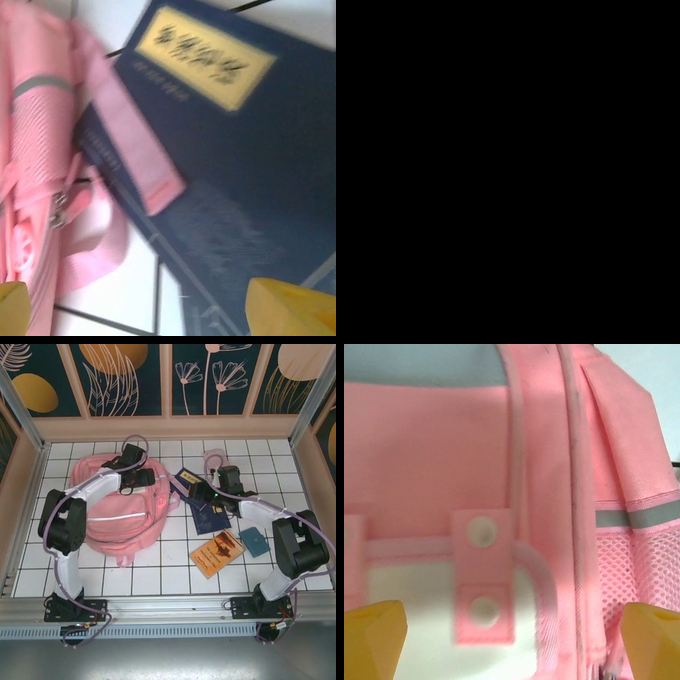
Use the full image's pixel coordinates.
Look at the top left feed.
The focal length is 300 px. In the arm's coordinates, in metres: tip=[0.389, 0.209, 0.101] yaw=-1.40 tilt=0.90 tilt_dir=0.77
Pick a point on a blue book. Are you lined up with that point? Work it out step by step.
Blue book: pixel (245, 143)
Where the gripper would land, going straight down: (224, 279)
Gap right in the image: about 0.021 m
Gap up in the image: about 0.065 m
Image right, in the arm's axes = (cos(yaw), sin(yaw)) = (cos(-1.40), sin(-1.40)) = (0.170, -0.985)
Image up, in the arm's axes = (-sin(yaw), cos(yaw)) = (0.985, 0.170)
Move = gap right * image right + gap up * image up = 0.021 * (0.170, -0.985) + 0.065 * (0.985, 0.170) = (0.068, -0.010) m
Target = tip + move = (0.389, 0.209) + (0.068, -0.010) = (0.457, 0.199) m
Distance to move = sqrt(0.068^2 + (-0.010)^2) = 0.069 m
Lined up (within 0.02 m)? 0.069 >= 0.02, so no
